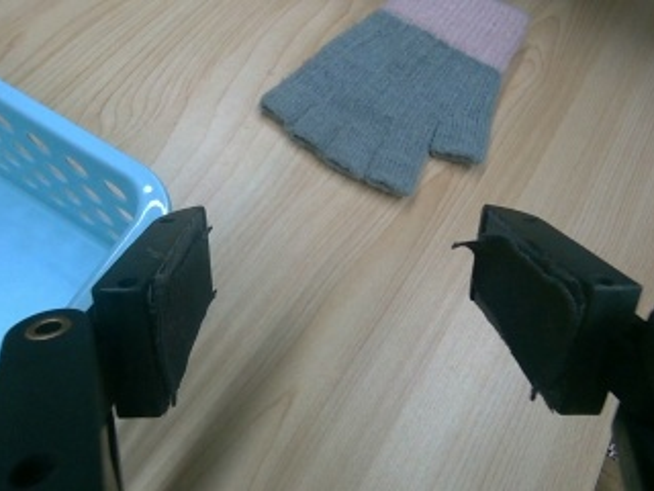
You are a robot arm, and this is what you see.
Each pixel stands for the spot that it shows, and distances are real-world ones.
Operator: How far off is the point at (534, 281) from the point at (454, 424)?
Robot: 12.6 centimeters
Operator: How far is the point at (334, 314) from the light blue perforated basket at (5, 134)?
Robot: 14.2 centimeters
Operator: farther from camera: the light blue perforated basket at (5, 134) than the point at (276, 455)? Yes or no?
Robot: no
Operator: Can you tell if the point at (644, 367) is more than 5 centimeters away from the camera? Yes or no?
Robot: yes
Operator: Check whether the distance from the camera to the point at (534, 281) exceeds 10 centimeters. Yes or no?
Robot: no
Operator: I'd like the distance from the camera to the point at (160, 320).
Robot: 7.3 centimeters
